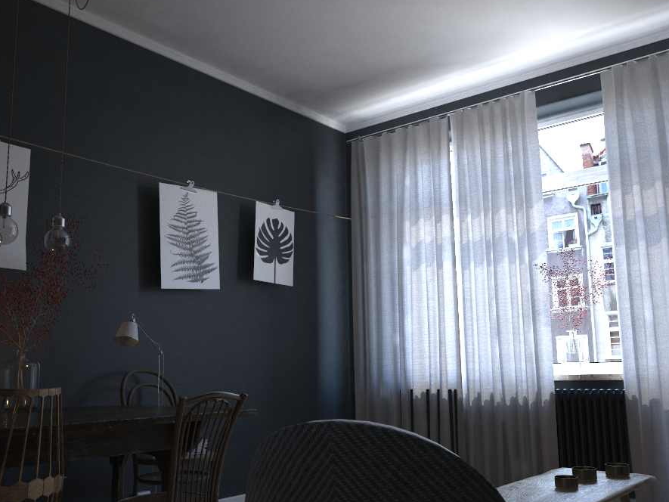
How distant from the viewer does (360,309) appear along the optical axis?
5.34 metres

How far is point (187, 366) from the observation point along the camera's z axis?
4.27m

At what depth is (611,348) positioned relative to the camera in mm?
4448

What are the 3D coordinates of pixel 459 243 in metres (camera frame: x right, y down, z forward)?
(0.90, -0.05, 4.83)

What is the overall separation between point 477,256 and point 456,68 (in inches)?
53.1

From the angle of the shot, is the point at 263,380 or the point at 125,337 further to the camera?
the point at 263,380

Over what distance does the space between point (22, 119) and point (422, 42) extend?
8.09 feet

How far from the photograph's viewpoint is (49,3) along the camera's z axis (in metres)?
3.83

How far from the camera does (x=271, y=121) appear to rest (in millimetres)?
5176

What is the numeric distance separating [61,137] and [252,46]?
4.51ft

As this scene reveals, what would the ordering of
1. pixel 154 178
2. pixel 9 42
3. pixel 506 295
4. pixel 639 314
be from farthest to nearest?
pixel 506 295 > pixel 154 178 > pixel 639 314 > pixel 9 42

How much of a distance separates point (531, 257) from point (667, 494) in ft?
5.30

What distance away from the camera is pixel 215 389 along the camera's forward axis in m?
4.42

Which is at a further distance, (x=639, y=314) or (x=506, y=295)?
(x=506, y=295)

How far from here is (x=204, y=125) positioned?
4643 millimetres

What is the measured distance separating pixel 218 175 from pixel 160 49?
89 cm

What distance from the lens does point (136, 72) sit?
4.26m

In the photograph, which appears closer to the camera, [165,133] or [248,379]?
[165,133]

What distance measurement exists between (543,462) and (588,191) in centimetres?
188

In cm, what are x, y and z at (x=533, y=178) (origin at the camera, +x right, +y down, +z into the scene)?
(135, -49, 454)

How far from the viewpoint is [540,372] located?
4296 millimetres

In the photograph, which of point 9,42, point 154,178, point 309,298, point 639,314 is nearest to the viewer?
point 9,42

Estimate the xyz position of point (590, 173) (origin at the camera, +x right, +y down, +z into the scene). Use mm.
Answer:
(1788, -542, 4675)
